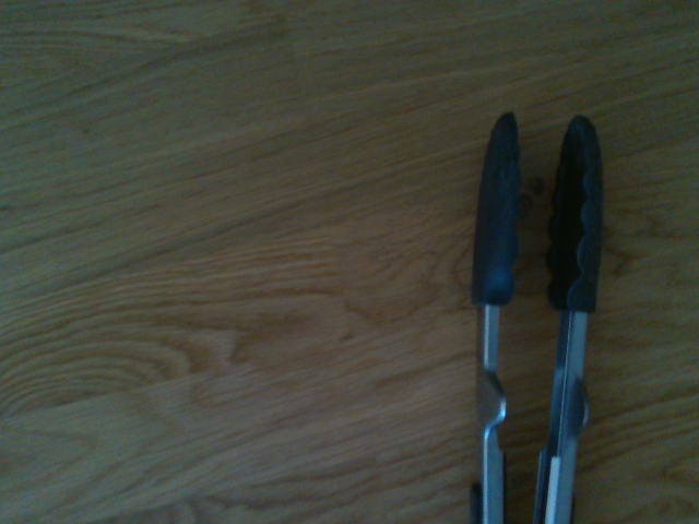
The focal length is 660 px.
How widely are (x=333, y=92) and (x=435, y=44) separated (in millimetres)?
52

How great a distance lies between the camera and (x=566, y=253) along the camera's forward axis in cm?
26.5

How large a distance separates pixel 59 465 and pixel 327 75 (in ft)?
0.699

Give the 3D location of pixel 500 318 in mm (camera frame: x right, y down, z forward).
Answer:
(68, 24, 297)

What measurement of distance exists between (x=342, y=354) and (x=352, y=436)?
1.41 inches

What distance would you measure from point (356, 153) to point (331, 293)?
0.066 m

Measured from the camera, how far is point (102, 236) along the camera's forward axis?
0.306m

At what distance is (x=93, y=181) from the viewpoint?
1.016 ft

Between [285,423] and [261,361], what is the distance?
0.094 ft

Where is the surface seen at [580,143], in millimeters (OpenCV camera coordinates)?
(92, -48, 265)

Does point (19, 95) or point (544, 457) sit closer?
point (544, 457)

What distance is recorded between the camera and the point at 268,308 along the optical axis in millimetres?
297

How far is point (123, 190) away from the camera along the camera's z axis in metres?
0.309

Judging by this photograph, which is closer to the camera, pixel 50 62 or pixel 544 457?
pixel 544 457

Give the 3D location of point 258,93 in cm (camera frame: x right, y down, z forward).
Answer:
(-4.3, -8.0, 31.3)

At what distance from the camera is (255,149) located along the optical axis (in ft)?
1.014

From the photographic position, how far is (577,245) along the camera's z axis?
260mm

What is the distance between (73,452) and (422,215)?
0.187m

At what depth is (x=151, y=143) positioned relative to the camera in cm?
31.1

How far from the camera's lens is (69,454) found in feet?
0.964
